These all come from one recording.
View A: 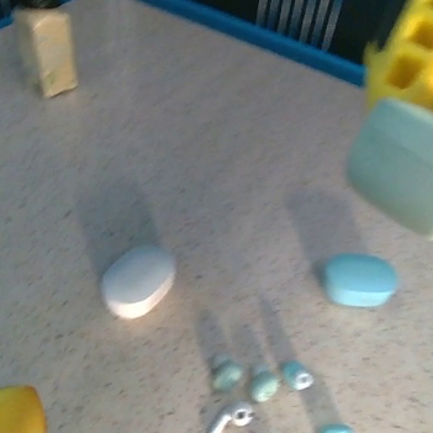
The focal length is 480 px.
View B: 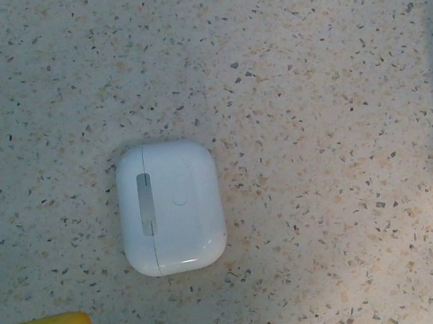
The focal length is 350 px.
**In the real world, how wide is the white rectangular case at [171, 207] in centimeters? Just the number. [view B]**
4.3

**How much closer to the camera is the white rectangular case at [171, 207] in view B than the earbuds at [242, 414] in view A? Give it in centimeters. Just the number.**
15.9

